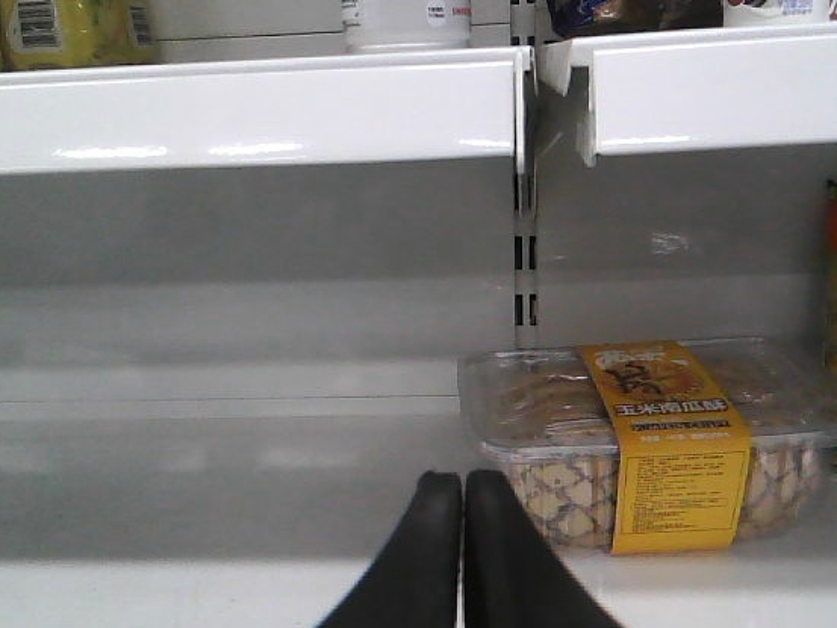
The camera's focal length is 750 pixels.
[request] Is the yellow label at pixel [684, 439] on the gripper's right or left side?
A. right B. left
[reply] A
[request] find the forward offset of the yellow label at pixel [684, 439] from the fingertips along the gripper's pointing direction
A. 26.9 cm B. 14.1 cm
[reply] A
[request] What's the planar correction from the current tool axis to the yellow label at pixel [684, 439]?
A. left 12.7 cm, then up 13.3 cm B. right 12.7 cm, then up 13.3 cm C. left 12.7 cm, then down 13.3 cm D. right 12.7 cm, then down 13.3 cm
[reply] D
